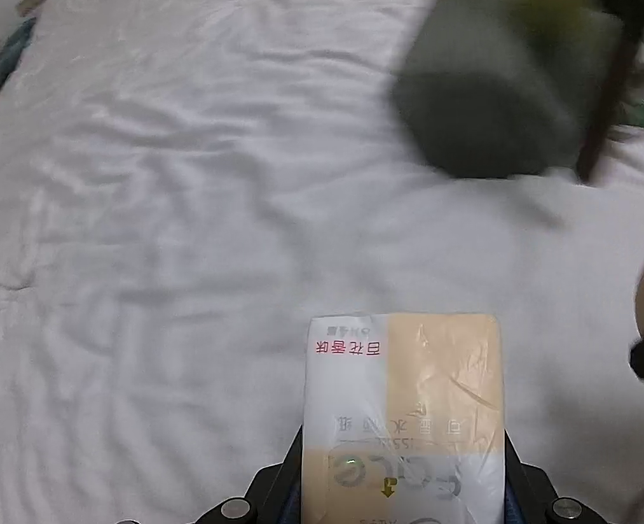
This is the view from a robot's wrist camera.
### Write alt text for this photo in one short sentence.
A black gripper holds a plastic-wrapped pack with printed writing above a wrinkled cloth.

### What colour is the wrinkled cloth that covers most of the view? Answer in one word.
White

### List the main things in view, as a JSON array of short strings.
["plastic-wrapped pack", "wrinkled cloth", "gripper", "blurry grey object"]

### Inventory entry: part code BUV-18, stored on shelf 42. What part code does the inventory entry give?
BUV-18

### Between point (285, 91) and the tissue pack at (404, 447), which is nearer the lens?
tissue pack at (404, 447)

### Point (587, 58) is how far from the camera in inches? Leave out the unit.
5.8

